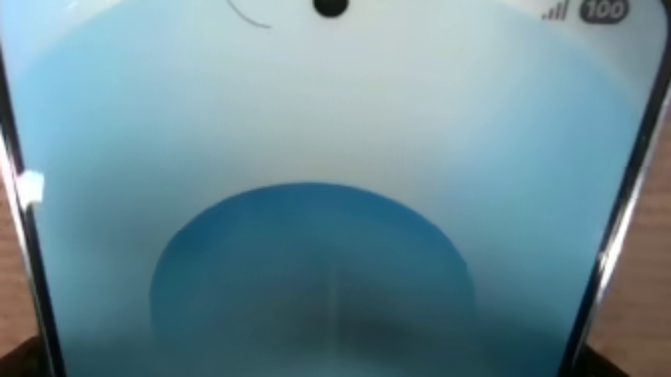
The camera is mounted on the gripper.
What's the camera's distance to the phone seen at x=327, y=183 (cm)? 7.2 centimeters
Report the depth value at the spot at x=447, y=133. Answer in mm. 69 millimeters
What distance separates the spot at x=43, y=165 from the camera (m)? 0.070 meters
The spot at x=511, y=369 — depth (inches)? 3.5 inches
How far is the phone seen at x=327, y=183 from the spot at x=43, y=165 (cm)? 3.1 centimeters
